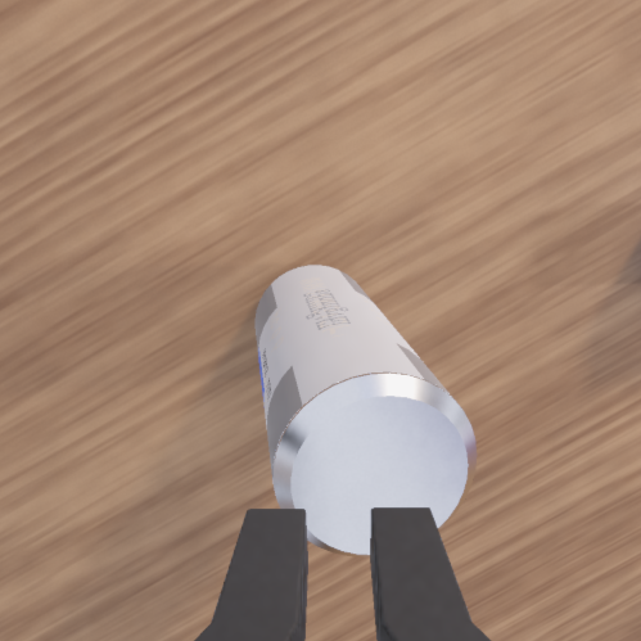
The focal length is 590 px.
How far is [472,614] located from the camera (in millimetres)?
340

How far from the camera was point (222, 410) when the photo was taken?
0.281 m

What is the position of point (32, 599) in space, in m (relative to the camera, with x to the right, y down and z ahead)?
(-0.145, 0.141, 0.297)

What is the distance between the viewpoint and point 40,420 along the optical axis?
26.9cm

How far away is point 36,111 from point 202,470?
0.175 metres

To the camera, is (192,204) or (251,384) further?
(251,384)

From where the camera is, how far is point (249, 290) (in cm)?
26.5

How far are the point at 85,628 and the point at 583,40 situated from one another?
1.213ft

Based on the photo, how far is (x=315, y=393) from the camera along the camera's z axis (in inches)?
5.65

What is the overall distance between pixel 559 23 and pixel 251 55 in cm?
13.1

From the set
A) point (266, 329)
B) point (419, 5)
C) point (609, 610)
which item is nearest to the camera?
point (266, 329)

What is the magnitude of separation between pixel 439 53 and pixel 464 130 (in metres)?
0.033

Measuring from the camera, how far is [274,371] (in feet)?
0.590

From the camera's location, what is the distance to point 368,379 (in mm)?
142

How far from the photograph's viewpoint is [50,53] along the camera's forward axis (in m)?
0.226

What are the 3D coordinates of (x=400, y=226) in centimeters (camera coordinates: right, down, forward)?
(3.6, -4.2, 26.6)

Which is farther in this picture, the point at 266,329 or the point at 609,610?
the point at 609,610
